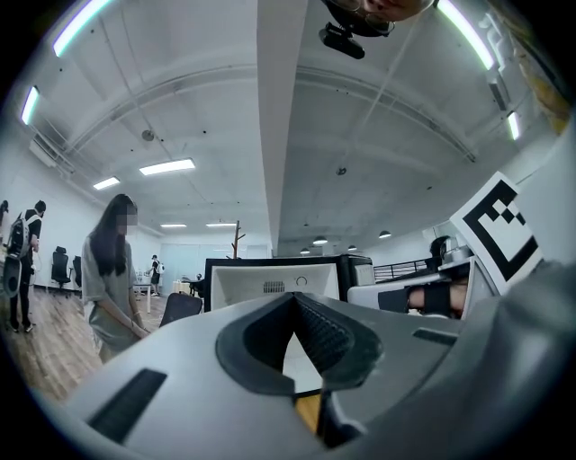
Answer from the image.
Estimate the camera's range to the surface at [273, 239]. [m] Return JSON.

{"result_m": 3.98}

Range to the surface at [414, 233]? [m] Return JSON.

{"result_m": 4.88}

Now determine: the surface at [230, 195] or the surface at [220, 175], which is farther from the camera? Return JSON.

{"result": "surface at [230, 195]"}

In three-dimensional space, how far apart are the surface at [234, 191] and the surface at [220, 185]? [m] Return JSON.

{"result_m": 0.45}

between the surface at [220, 185] and the surface at [358, 215] which is further from camera
Return JSON.

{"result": "surface at [358, 215]"}

What's the length of the vector from the surface at [358, 215] to the surface at [414, 233]? [m] Return JSON.

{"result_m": 3.08}

What distance is there between the surface at [230, 195] and the surface at [220, 175]? [m] Return JSON.

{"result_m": 0.89}

